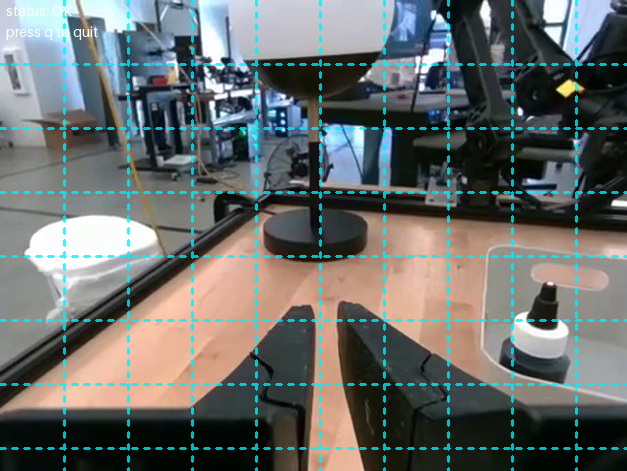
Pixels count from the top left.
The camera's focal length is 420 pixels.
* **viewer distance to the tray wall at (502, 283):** 403 millimetres
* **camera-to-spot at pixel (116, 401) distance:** 328 millimetres
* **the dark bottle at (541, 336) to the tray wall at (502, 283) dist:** 154 millimetres
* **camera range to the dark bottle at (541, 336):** 255 millimetres
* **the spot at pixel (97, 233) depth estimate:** 1330 millimetres
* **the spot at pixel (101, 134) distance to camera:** 5689 millimetres
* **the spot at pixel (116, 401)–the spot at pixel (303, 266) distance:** 290 millimetres
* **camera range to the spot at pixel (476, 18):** 662 millimetres
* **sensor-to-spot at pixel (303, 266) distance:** 562 millimetres
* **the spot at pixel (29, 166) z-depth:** 4828 millimetres
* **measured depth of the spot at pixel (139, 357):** 381 millimetres
